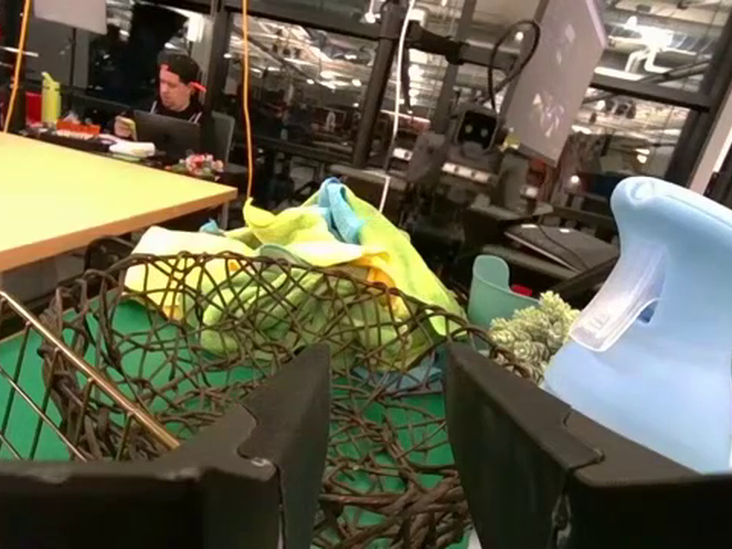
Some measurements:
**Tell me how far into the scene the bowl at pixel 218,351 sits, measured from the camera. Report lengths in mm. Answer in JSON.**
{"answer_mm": 450}

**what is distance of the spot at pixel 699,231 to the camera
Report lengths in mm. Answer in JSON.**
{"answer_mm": 129}

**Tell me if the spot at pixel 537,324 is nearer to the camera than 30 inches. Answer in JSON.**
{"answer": true}

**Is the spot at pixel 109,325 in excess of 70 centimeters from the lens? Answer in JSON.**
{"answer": false}

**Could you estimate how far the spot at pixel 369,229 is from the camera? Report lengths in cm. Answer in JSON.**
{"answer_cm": 50.1}

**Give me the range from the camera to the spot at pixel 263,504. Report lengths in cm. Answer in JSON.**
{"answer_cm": 5.0}

